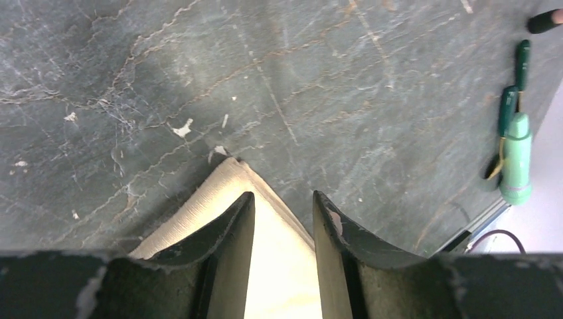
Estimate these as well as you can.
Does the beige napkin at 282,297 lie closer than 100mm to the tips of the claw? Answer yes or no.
no

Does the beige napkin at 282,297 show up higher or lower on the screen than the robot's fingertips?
lower

